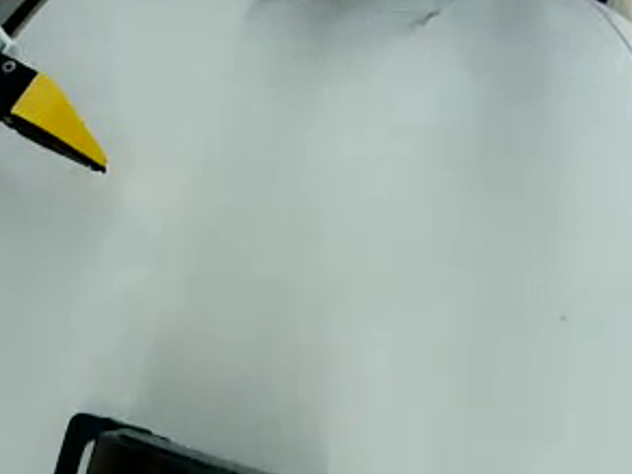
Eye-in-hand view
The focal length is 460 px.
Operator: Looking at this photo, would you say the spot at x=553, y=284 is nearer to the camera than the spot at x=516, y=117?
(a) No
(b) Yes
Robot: (b) Yes
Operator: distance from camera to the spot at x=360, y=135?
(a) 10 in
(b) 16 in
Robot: (a) 10 in
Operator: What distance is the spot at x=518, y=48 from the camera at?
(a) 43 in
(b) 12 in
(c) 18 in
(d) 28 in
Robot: (b) 12 in
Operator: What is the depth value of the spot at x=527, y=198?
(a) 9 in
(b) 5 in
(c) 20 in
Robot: (a) 9 in
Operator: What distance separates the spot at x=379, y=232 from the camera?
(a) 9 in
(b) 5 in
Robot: (a) 9 in
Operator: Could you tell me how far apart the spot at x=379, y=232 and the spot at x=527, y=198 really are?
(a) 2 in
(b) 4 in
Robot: (b) 4 in
